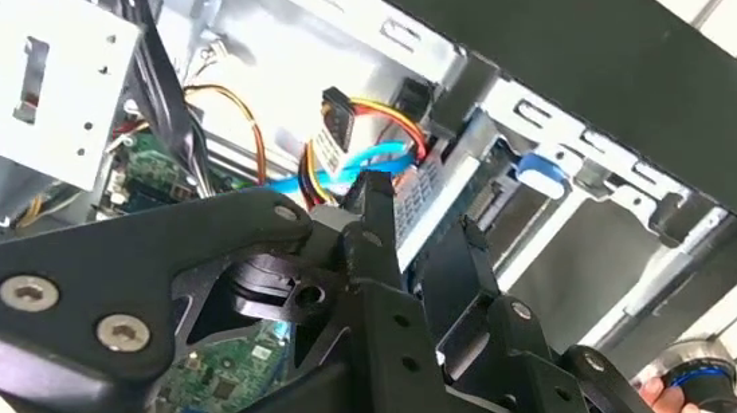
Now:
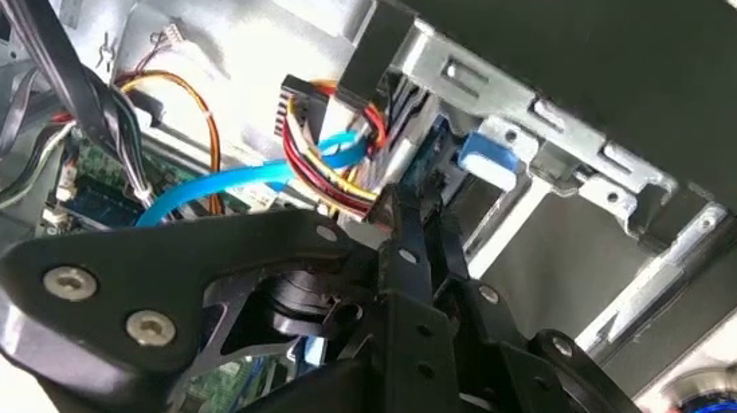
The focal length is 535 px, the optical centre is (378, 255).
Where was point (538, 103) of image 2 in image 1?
[588, 133]
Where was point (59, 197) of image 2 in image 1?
[115, 201]
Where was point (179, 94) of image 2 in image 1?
[225, 105]
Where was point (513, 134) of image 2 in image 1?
[562, 154]
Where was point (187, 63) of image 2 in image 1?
[233, 76]
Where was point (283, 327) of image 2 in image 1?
moved
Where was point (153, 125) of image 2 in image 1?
hidden
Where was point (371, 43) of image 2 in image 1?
[460, 87]
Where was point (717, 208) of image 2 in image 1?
[721, 209]
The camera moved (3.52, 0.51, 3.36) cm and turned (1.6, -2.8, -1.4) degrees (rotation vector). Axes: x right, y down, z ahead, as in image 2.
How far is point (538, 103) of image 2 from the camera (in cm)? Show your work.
In image 1: (588, 133)
Lens distortion: small
Without the rotation = (588, 133) rotated by (-1.6, 2.8, 1.4) degrees = (620, 152)
Disparity in x = 620 − 538 = 82 px
Pixels from centre = 620 − 378 = 242 px
Depth = (focal length × move right − pixels from centre × move ahead) / disparity = (535 × 3.52 − 242 × 3.36) / 82 = (1883.2 − 813.12) / 82 = 1070.08 / 82 = 13.0 cm
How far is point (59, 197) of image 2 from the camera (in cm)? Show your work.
In image 1: (115, 201)
Lens distortion: small
Without the rotation = (115, 201) rotated by (-1.6, 2.8, 1.4) degrees = (149, 211)
Disparity in x = 149 − 59 = 90 px
Pixels from centre = 149 − 378 = -229 px
Depth = (focal length × move right − pixels from centre × move ahead) / disparity = (535 × 3.52 − (-229) × 3.36) / 90 = (1883.2 − (-769.44)) / 90 = 2652.64 / 90 = 29.5 cm
